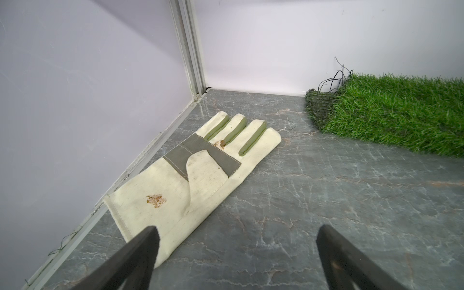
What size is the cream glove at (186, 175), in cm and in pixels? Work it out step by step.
Physical size ≈ 25.0 cm
Opposite edges: (125, 238), (244, 117)
Size in the image = √((244 − 125)² + (238 − 117)²) = 170 px
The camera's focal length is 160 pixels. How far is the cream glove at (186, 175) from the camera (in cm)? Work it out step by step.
Depth = focal length × physical size ÷ size in the image = 160 × 25.0 ÷ 170 = 23.5 cm
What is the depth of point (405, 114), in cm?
24.0
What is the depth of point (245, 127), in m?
0.311
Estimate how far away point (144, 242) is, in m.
0.083
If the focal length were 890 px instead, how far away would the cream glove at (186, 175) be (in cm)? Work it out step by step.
Depth = focal length × physical size ÷ size in the image = 890 × 25.0 ÷ 170 = 130.9 cm
